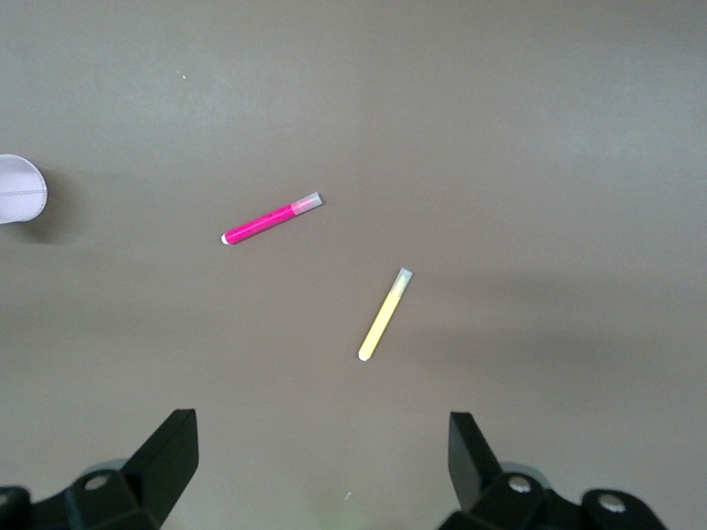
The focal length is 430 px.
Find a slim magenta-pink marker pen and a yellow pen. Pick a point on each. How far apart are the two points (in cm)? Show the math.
Slim magenta-pink marker pen: pixel (283, 214), depth: about 52.1 cm
Yellow pen: pixel (389, 306), depth: about 54.6 cm
Difference across the image: about 17.4 cm
Depth difference = 54.6 - 52.1 = 2.5 cm
Distance = sqrt(difference across the image^2 + depth difference^2) = sqrt(17.4^2 + 2.5^2) = 17.6 cm
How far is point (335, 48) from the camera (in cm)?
48.7
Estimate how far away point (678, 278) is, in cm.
53.4
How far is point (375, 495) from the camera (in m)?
0.617
